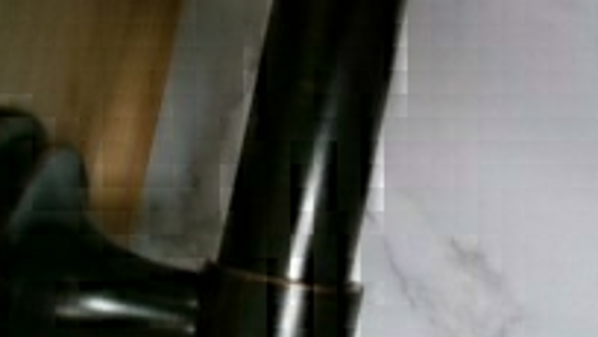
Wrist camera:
[INFO] distant one of the surface at (112, 68), the surface at (529, 159): the surface at (529, 159)
[INFO] the surface at (458, 162) z-depth: 23.0 centimeters
[INFO] lens-to-surface at (139, 95) distance: 20.6 centimeters
